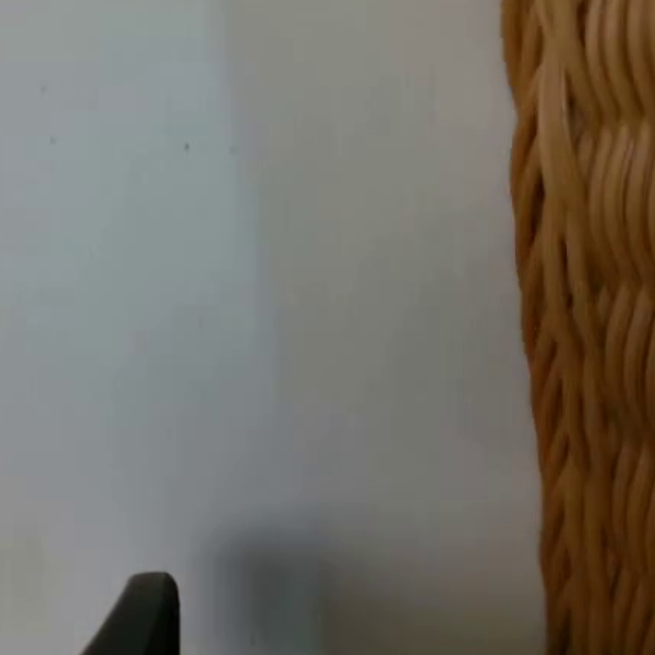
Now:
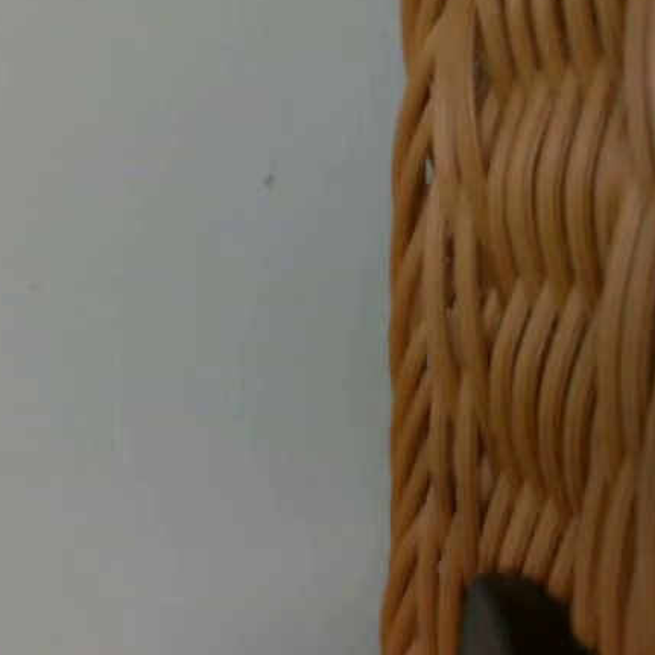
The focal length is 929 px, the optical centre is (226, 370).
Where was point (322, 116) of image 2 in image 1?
out of view
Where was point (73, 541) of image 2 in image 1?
[211, 501]
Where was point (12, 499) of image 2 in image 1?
[138, 443]
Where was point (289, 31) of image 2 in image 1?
out of view
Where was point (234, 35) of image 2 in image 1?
out of view
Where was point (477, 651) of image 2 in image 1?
on the gripper
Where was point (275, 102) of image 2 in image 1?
out of view
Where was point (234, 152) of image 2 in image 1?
out of view
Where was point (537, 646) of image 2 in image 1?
on the gripper
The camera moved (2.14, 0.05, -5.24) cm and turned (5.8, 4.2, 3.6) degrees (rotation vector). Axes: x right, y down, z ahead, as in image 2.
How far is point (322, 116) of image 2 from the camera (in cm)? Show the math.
In image 1: out of view, so can't triangulate
Estimated depth ≈ 23.2 cm
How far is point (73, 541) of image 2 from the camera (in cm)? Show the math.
In image 1: (211, 501)
Lens distortion: small
Without the rotation = (211, 501) rotated by (-5.8, -4.2, -3.6) degrees = (153, 602)
Disparity in x = 153 − 73 = 80 px
Pixels from centre = 153 − 226 = -73 px
Depth = (focal length × move right − pixels from centre × move ahead) ÷ disparity = (929 × 2.14 − (-73) × (-5.24)) ÷ 80 = (1988.06 − 382.52) ÷ 80 = 1605.54 ÷ 80 = 20.1 cm
